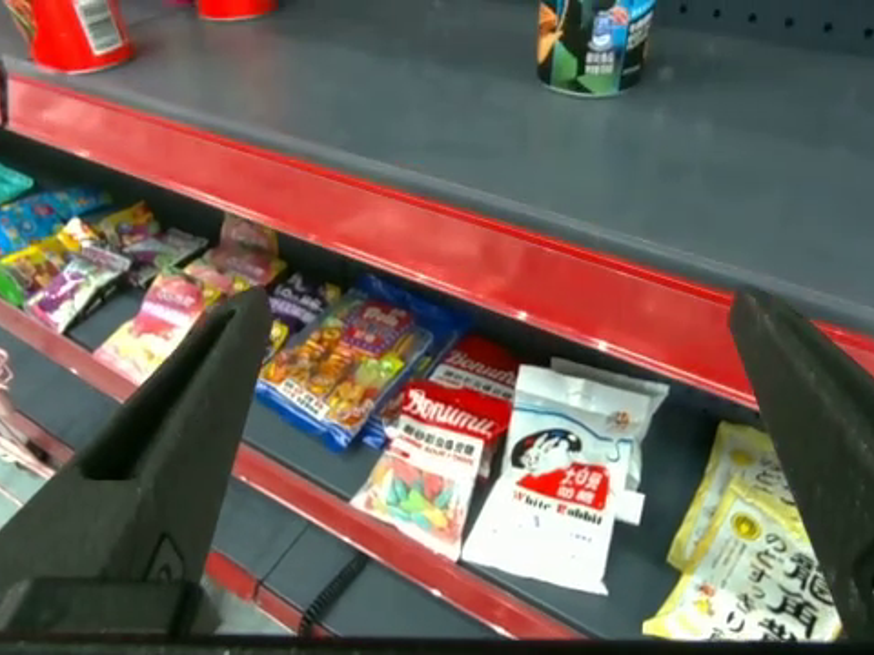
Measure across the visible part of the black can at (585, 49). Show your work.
True span ~ 6.7 cm
Edge pixels: (536, 49), (647, 49)
Span in the image = 647 - 536 = 111 px
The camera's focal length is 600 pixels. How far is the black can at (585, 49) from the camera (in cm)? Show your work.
Depth = focal length * true span / span in the image = 600 * 6.7 / 111 = 36.2 cm
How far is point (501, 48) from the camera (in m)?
0.45
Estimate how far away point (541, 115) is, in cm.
35.1
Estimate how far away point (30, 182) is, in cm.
109.9
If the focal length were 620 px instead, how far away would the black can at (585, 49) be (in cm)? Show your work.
Depth = focal length * true span / span in the image = 620 * 6.7 / 111 = 37.4 cm
